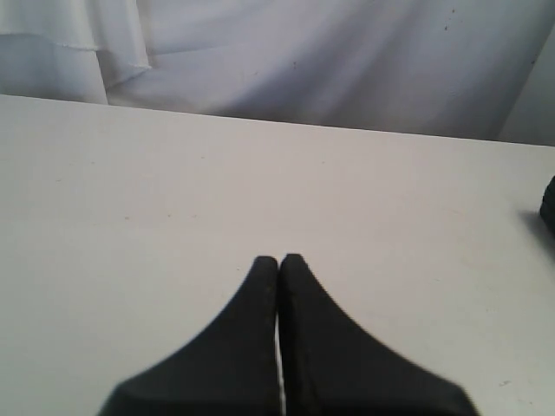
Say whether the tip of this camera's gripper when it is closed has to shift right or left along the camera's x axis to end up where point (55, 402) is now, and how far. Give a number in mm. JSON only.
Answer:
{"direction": "left", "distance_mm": 144}

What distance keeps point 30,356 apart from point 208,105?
2.121ft

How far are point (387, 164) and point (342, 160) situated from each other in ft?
0.209

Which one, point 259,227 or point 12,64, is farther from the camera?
point 12,64

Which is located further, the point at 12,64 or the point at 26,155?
the point at 12,64

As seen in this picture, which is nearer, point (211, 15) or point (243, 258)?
point (243, 258)

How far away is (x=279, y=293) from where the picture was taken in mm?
96

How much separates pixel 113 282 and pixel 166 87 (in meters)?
0.578

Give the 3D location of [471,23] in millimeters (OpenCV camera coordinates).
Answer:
(370, -313, 817)

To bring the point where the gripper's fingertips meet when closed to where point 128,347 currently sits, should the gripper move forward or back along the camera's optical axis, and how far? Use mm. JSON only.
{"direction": "forward", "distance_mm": 196}

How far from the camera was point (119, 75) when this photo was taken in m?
0.845

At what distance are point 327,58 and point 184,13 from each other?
28.1cm

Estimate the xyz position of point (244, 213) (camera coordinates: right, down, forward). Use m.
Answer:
(-0.034, 0.028, 0.471)

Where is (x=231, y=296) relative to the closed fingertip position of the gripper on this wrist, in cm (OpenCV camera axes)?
(-4.0, 6.0, 24.5)

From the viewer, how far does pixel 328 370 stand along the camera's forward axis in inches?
2.44

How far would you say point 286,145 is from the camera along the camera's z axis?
0.629 m

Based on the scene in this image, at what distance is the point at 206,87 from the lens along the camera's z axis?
2.820 feet

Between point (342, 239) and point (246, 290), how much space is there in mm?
362

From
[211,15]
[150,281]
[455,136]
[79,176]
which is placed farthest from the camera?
[455,136]

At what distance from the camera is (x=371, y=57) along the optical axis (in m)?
0.844

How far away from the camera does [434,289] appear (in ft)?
1.292

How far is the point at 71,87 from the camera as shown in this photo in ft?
2.658

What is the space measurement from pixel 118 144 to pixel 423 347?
45.3 centimetres

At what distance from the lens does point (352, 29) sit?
0.810m

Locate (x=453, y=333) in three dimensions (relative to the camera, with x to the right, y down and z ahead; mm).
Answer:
(145, 118, 352)

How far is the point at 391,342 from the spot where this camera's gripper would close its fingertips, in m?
0.253

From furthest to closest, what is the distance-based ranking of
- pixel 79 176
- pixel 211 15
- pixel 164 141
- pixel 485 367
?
1. pixel 211 15
2. pixel 164 141
3. pixel 79 176
4. pixel 485 367
